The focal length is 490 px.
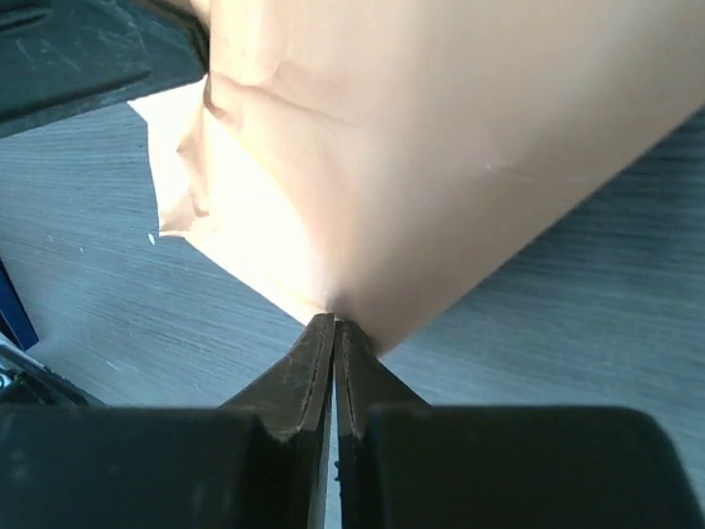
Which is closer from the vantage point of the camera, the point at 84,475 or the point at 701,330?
the point at 84,475

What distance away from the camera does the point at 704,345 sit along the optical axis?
10.1 centimetres

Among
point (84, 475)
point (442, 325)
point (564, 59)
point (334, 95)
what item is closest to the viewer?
point (84, 475)

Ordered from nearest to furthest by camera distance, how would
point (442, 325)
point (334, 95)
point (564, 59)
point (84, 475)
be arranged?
point (84, 475)
point (564, 59)
point (334, 95)
point (442, 325)

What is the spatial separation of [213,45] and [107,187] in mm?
112

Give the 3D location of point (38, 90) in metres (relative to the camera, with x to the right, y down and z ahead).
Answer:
(-0.079, -0.044, 0.121)

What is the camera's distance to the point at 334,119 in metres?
0.121

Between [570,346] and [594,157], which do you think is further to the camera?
[570,346]

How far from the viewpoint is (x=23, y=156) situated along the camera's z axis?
0.795 feet

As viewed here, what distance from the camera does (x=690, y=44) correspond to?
0.254 feet

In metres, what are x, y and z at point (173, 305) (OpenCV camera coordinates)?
(-0.086, 0.020, 0.233)

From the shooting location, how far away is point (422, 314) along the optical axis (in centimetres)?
13.9

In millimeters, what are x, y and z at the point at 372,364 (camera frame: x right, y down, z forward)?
(4, 21, 103)

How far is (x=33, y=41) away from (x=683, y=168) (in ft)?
0.470

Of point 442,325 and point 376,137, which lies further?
point 442,325

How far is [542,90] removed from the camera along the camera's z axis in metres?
0.093

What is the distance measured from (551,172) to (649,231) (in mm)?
22

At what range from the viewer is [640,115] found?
8.6cm

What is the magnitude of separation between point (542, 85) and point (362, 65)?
39mm

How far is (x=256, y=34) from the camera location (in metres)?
0.118

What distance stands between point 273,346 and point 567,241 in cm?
12.8

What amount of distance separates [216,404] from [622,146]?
0.241 meters

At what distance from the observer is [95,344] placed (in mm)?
342
